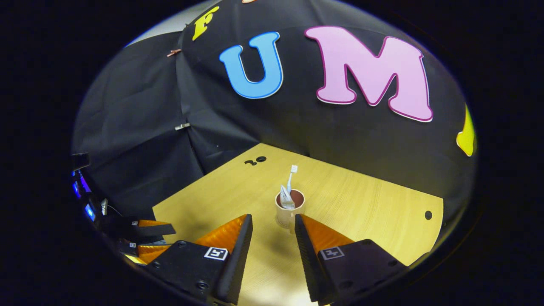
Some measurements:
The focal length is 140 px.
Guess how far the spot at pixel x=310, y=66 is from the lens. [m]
roughly 0.312 meters
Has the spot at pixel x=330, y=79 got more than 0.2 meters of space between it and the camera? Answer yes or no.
yes
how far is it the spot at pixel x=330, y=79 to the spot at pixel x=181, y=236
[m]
roughly 0.766 meters
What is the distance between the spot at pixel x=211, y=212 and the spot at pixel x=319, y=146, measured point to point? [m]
roughly 0.516 meters
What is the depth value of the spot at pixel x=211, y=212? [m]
roughly 0.434 meters
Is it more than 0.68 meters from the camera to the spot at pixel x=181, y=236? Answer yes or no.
no
